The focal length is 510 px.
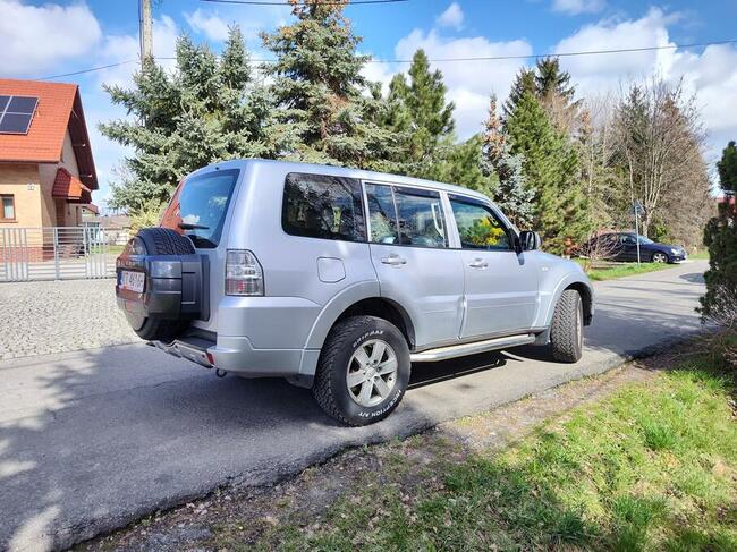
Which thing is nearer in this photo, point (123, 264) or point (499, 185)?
point (123, 264)

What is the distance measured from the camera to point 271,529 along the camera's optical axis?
246 centimetres

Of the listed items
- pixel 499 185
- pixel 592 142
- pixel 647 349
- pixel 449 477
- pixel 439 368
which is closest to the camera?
pixel 449 477

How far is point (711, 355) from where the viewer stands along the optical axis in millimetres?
5441

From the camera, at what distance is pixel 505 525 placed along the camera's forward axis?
101 inches

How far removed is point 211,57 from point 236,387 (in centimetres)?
1072

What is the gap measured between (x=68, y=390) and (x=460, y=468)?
12.1 feet

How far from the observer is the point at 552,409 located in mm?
4211

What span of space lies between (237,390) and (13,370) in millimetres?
2668

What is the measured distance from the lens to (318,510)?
8.64ft

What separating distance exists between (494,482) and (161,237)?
2695 millimetres

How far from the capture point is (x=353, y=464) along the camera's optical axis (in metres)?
3.15

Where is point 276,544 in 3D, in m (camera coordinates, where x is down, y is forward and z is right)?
(1.24, 2.34, -0.43)

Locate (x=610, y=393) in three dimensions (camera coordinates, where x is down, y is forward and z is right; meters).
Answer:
(1.08, 4.63, 2.22)

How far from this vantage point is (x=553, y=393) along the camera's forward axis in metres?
4.66

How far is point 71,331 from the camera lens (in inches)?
284

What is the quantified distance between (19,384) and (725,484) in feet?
19.2

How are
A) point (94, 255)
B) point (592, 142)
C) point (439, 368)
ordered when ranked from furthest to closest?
point (592, 142), point (94, 255), point (439, 368)

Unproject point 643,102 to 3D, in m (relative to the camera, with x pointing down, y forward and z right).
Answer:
(-10.14, 29.56, 16.07)

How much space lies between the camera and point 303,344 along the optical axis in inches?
131

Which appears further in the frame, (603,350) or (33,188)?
(33,188)

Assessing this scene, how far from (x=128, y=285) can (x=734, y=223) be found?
5.49 meters

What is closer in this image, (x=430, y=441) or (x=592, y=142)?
(x=430, y=441)
